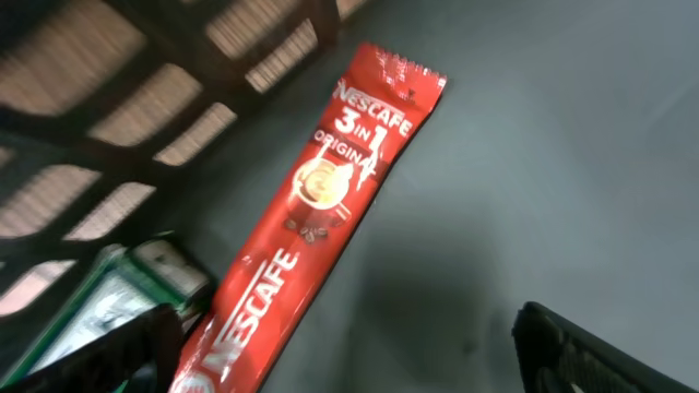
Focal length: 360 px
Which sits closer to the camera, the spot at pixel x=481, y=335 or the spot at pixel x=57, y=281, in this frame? The spot at pixel x=57, y=281.
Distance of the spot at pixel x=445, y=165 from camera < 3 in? No.
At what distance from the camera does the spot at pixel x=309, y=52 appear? 4.7 in.
